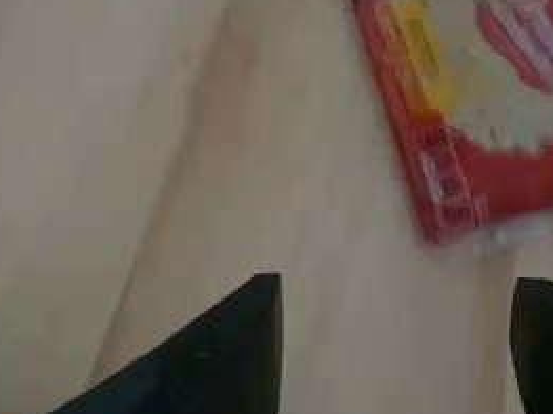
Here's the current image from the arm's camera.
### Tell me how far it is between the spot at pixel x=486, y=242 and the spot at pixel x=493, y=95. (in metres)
Somewhere around 0.060 m.

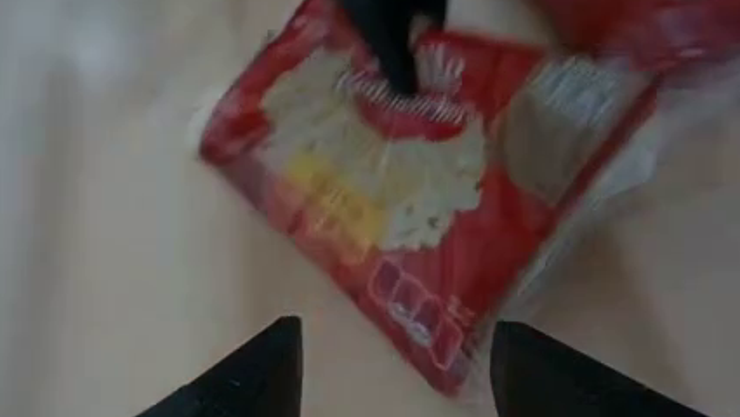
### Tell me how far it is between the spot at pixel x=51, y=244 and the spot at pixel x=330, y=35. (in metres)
Somewhere around 0.203 m.

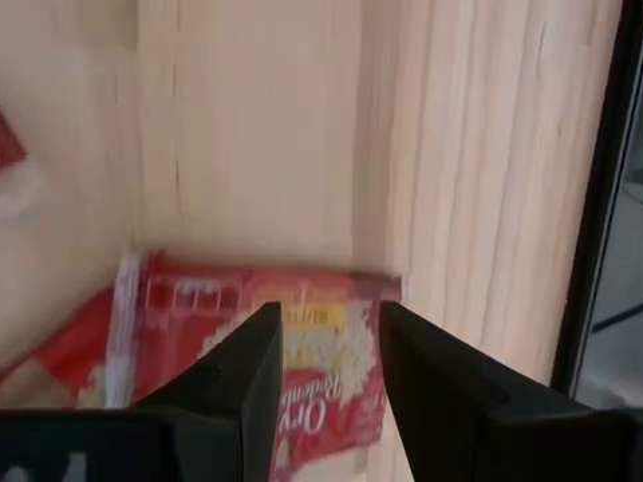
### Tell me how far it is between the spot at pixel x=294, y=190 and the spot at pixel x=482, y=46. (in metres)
Somewhere around 0.166 m.

